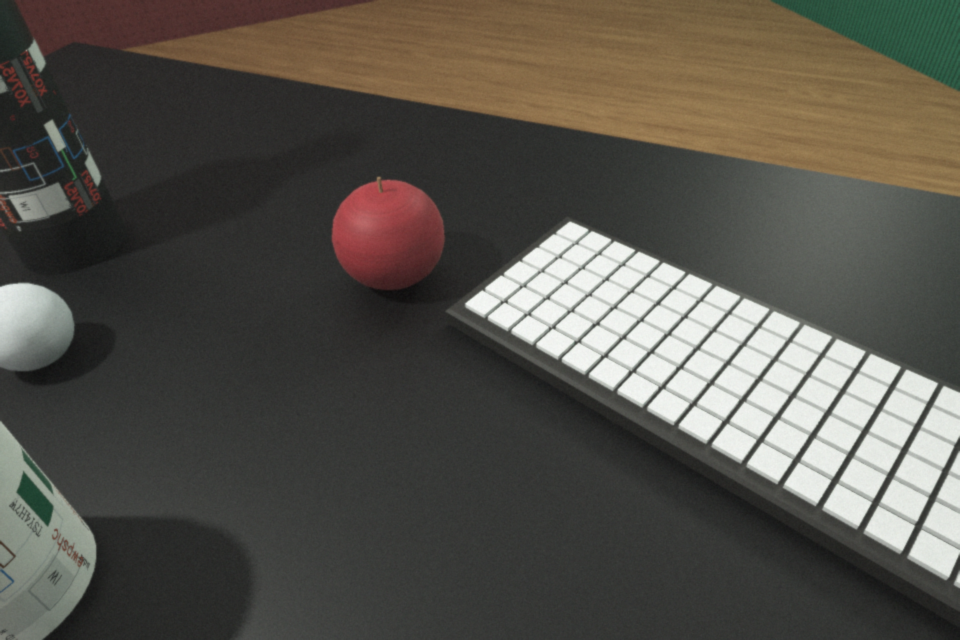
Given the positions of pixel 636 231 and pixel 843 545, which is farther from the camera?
pixel 636 231

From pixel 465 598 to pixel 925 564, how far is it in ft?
0.666

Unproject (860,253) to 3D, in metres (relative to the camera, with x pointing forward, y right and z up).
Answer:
(0.488, 0.263, 0.046)

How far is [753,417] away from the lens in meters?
0.370

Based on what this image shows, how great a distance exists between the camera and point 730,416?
0.375m

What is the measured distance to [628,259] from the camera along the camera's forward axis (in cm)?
47.4

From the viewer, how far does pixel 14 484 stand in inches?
11.28

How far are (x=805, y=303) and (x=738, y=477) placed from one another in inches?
6.34

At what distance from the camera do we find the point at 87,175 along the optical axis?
1.643ft

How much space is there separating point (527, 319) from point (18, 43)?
357 mm

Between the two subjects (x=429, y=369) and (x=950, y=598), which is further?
(x=429, y=369)

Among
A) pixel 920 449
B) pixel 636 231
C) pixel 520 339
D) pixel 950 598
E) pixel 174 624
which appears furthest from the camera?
pixel 636 231

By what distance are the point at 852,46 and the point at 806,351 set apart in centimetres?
287.9

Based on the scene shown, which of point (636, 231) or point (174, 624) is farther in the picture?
point (636, 231)

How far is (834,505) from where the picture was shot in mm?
330

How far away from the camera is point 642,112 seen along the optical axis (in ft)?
8.050

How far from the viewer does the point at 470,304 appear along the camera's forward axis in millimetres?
446

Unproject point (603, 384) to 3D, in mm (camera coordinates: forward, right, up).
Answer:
(394, 69, -36)

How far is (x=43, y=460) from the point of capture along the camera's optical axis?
395 millimetres

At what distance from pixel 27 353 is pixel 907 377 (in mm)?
503

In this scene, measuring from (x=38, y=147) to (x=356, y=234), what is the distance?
22.1 centimetres

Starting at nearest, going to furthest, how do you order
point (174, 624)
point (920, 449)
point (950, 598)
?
point (950, 598) → point (174, 624) → point (920, 449)

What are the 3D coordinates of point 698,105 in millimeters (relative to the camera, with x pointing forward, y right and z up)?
(2469, 765, 751)
